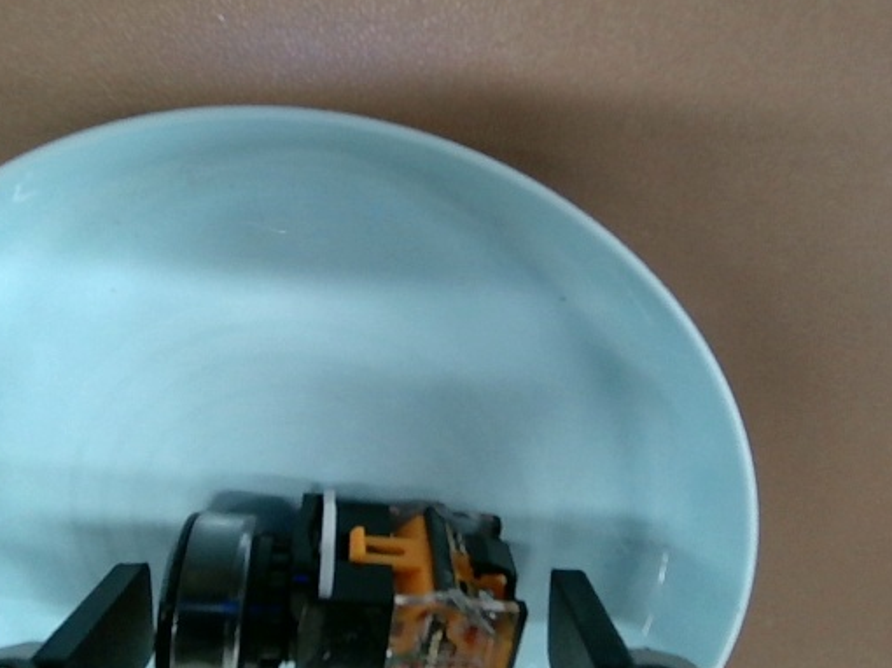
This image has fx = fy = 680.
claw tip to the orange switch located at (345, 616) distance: 42 millimeters
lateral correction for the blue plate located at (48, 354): left 60 millimeters
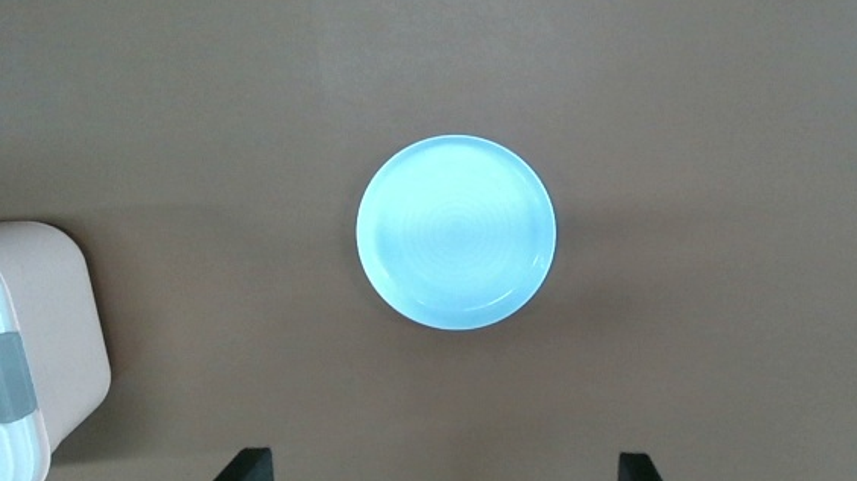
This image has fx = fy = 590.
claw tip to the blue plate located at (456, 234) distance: 407 millimeters
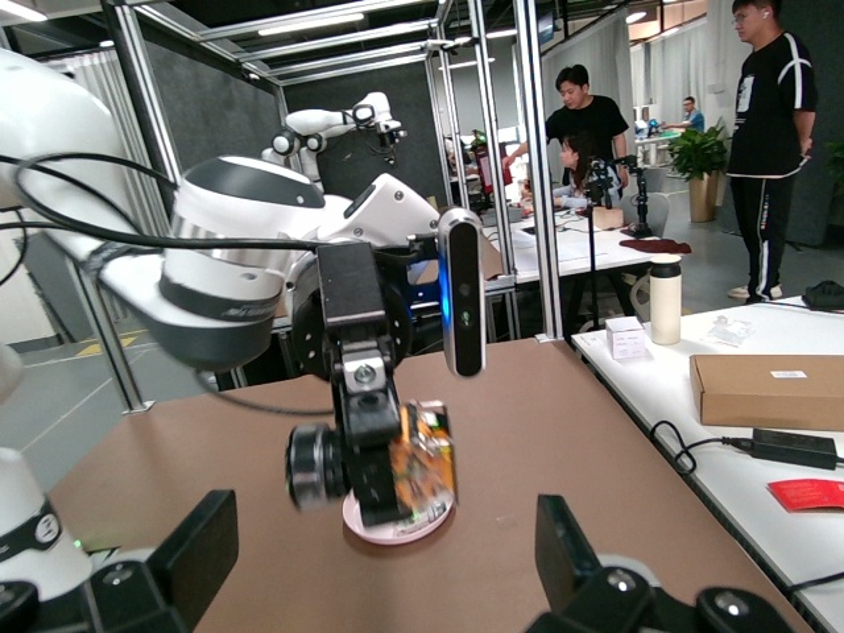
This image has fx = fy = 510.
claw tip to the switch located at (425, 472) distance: 136 millimeters
